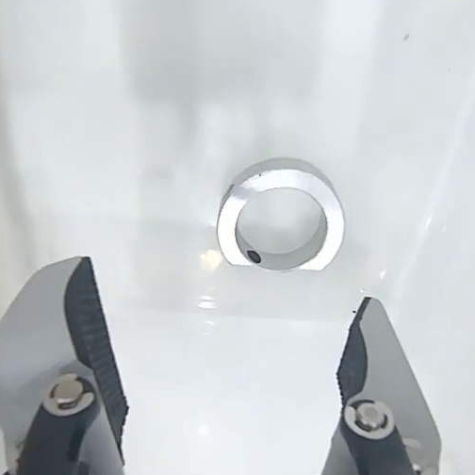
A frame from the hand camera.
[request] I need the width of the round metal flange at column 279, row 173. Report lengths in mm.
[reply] ~48 millimetres
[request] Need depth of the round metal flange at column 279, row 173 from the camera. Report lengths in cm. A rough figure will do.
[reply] ~16 centimetres
